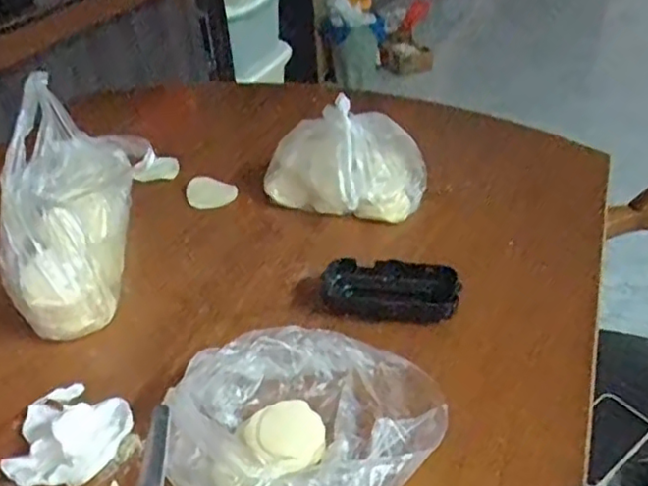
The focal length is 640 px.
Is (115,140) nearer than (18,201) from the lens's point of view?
No

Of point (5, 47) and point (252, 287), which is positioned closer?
point (252, 287)

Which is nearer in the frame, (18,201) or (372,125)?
(18,201)

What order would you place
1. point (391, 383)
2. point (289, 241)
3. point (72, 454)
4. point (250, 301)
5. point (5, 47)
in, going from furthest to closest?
1. point (5, 47)
2. point (289, 241)
3. point (250, 301)
4. point (391, 383)
5. point (72, 454)

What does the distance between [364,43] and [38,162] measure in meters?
2.360

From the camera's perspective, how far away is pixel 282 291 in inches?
21.51

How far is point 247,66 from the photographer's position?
2.034 meters

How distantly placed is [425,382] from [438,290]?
94 millimetres

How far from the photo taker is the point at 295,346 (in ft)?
1.502

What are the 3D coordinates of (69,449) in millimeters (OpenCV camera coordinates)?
(-160, 130, 400)

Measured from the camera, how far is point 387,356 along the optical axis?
1.549 ft

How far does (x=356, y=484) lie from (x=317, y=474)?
0.080 feet

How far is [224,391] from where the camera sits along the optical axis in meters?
0.448

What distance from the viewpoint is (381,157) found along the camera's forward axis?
0.631 metres

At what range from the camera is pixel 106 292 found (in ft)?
1.701

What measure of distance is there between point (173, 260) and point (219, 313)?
0.307 feet

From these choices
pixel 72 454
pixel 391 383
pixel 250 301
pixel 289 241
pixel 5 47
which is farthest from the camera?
pixel 5 47

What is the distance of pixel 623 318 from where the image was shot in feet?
6.415

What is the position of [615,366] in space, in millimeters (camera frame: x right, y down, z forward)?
(450, 191, 988)

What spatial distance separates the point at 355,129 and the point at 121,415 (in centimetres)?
33.6

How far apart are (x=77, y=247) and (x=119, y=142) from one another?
0.561 feet

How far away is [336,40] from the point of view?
2848mm

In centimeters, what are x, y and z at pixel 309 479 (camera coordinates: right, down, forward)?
(-0.8, 13.4, 36.2)
